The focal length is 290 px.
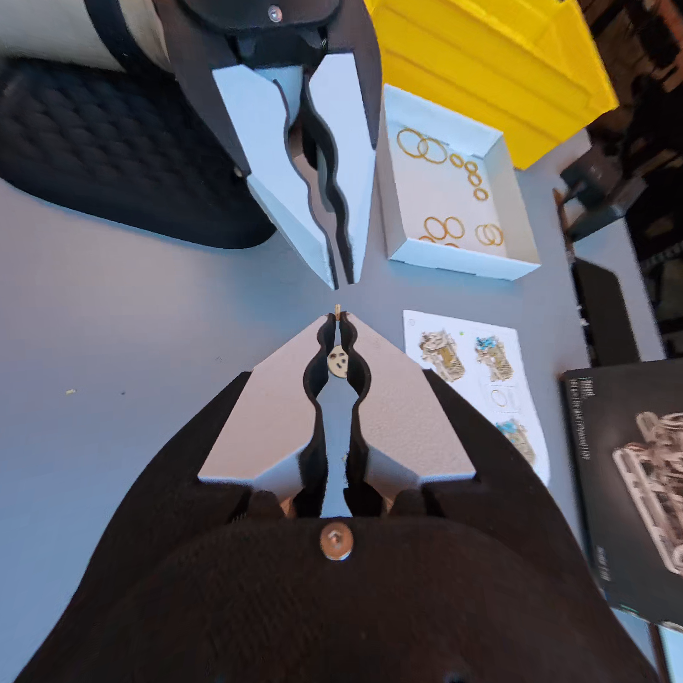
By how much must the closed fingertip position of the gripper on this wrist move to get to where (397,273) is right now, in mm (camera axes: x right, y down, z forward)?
(55, -52, 119)

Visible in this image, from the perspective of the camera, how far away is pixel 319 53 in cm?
13.1

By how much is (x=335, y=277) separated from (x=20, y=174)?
0.650 feet

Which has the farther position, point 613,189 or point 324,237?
point 613,189

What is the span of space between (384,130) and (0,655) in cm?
42.5

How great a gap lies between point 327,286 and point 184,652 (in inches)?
8.66

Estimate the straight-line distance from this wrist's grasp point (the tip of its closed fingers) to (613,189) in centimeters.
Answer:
56.0

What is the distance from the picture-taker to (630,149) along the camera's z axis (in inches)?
69.48

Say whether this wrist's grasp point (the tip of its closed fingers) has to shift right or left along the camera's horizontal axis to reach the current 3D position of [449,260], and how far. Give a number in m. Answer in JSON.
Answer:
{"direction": "right", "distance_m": 0.107}

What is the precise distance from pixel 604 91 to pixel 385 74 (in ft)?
0.85

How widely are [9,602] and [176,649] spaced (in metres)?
0.17

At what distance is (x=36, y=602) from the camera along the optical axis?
13.3 centimetres

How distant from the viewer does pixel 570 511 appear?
0.27 m

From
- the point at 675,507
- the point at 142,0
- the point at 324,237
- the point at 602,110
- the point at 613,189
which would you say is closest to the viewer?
the point at 324,237

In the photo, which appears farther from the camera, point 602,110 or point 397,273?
point 602,110

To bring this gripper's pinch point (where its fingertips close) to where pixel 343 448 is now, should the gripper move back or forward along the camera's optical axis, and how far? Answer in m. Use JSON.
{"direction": "forward", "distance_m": 0.054}

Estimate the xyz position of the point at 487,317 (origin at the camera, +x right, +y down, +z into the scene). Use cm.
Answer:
(15.4, -2.6, 30.1)

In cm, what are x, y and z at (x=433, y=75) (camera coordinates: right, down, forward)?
(9.6, -27.6, 29.8)

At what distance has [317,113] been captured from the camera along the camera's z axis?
0.13 meters

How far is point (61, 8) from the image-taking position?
16.6 centimetres

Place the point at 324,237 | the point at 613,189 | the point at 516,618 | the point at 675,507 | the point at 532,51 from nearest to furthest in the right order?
the point at 516,618 → the point at 324,237 → the point at 675,507 → the point at 532,51 → the point at 613,189

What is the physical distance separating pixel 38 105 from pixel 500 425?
40.9cm

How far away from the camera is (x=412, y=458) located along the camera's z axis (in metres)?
0.07

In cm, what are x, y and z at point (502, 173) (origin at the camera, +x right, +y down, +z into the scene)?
(19.8, -20.6, 35.2)

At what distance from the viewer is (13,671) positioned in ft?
0.41

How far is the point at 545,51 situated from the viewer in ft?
1.33

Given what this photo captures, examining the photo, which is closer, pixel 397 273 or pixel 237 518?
pixel 237 518
